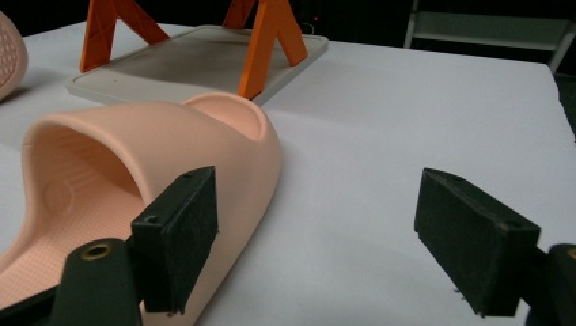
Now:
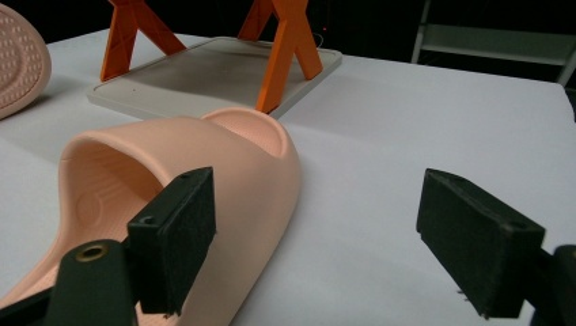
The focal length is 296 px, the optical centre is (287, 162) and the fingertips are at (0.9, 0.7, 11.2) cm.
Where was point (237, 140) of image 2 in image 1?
[215, 125]
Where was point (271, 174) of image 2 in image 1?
[249, 158]
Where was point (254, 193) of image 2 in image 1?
[229, 175]
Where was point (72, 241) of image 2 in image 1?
[40, 229]
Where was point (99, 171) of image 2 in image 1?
[68, 158]
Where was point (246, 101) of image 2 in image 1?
[229, 88]
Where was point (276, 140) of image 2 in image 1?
[255, 125]
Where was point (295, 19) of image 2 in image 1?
[275, 2]
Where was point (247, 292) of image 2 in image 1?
[224, 274]
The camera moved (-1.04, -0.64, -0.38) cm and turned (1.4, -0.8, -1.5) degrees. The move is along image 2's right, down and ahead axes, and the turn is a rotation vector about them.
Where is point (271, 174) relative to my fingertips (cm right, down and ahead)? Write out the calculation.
Match in image 1: (249, 158)
Lens distortion: small
Corrected for the turn = (249, 158) rotated by (-1.4, 0.8, 1.5) degrees = (253, 164)
Shift in x = 253 - 271 = -18 px
Pixels from centre = 253 - 287 = -34 px
Depth = (focal length * move right - pixels from centre * move ahead) / shift = (296 * (-1.04) - (-34) * (-0.38)) / (-18) = (-307.84 - 12.92) / (-18) = -320.76 / (-18) = 17.8 cm
Right of the camera = (x - centre x) * depth / focal length = (271 - 287) * 17.8 / 296 = -1.0 cm
Down from the camera = (y - centre y) * depth / focal length = (174 - 162) * 17.8 / 296 = 0.7 cm
From the fingertips = (right, down, depth) - fingertips = (-1.0, 0.7, 17.8) - (0.9, 0.7, 11.2) = (-1.9, 0.0, 6.6) cm
Would closing now pinch that exact spot? no
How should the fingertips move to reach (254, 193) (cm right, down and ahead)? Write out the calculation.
Match in image 1: (229, 175)
Lens distortion: small
Corrected for the turn = (229, 175) rotated by (-1.4, 0.8, 1.5) degrees = (233, 181)
Shift in x = 233 - 254 = -21 px
Pixels from centre = 233 - 287 = -54 px
Depth = (focal length * move right - pixels from centre * move ahead) / shift = (296 * (-1.04) - (-54) * (-0.38)) / (-21) = (-307.84 - 20.52) / (-21) = -328.36 / (-21) = 15.6 cm
Right of the camera = (x - centre x) * depth / focal length = (254 - 287) * 15.6 / 296 = -1.7 cm
Down from the camera = (y - centre y) * depth / focal length = (193 - 162) * 15.6 / 296 = 1.6 cm
From the fingertips = (right, down, depth) - fingertips = (-1.7, 1.6, 15.6) - (0.9, 0.7, 11.2) = (-2.6, 0.9, 4.4) cm
Would closing now pinch that exact spot? no
